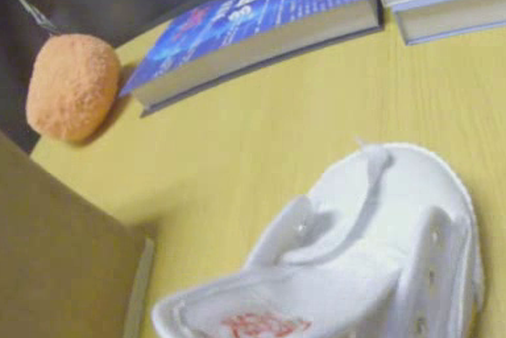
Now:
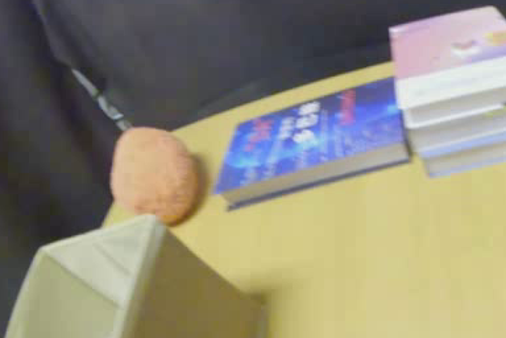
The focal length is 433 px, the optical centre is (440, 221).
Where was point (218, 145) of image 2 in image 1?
[147, 45]
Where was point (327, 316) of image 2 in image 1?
[226, 253]
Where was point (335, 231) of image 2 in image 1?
[260, 125]
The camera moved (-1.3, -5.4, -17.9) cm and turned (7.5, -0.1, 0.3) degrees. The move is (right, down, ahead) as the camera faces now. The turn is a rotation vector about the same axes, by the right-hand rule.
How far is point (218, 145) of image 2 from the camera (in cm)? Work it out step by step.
Same point in image 1: (147, 45)
Lens distortion: too large to triangulate
Estimated depth ~ 68.9 cm
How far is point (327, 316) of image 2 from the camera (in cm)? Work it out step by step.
Same point in image 1: (226, 253)
Lens distortion: too large to triangulate
Estimated depth ~ 40.2 cm
